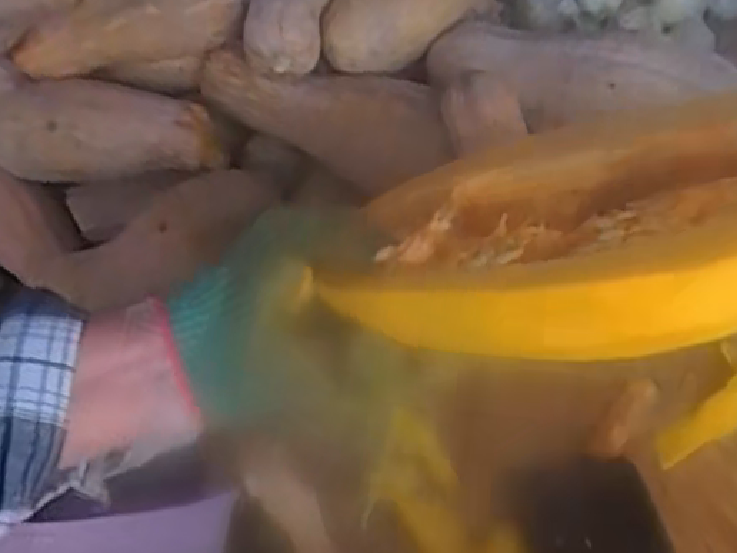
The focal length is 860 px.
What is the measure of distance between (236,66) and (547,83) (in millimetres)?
388

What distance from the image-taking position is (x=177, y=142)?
107.3cm

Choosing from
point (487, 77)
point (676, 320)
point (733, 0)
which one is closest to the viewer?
point (676, 320)

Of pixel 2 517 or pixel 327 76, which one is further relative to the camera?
pixel 327 76

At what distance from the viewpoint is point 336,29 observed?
1.048m

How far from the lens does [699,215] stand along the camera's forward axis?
307 mm

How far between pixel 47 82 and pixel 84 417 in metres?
0.802

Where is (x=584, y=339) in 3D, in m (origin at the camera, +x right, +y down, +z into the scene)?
(0.082, 0.024, 0.324)

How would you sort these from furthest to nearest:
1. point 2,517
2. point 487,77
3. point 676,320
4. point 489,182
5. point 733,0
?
point 733,0
point 487,77
point 489,182
point 2,517
point 676,320

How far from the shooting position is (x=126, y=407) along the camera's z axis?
38.0 centimetres

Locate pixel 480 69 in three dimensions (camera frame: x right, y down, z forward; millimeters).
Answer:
(136, -251, 1028)

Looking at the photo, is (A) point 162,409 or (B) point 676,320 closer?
(B) point 676,320

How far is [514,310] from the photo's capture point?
32.2 cm

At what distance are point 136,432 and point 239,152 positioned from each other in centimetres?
82.5

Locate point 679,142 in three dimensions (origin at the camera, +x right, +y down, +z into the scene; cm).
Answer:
(13.2, -5.7, 35.8)

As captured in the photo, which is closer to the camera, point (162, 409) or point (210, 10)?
point (162, 409)

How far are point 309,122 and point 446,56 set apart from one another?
195mm

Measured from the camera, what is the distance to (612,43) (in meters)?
1.024

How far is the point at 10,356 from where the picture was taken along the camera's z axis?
0.370 metres

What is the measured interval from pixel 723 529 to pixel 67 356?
39.0 centimetres

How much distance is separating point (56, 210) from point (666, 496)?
85.3cm

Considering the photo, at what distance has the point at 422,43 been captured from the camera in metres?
1.092

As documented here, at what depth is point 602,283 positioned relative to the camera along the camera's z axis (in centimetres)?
29.6
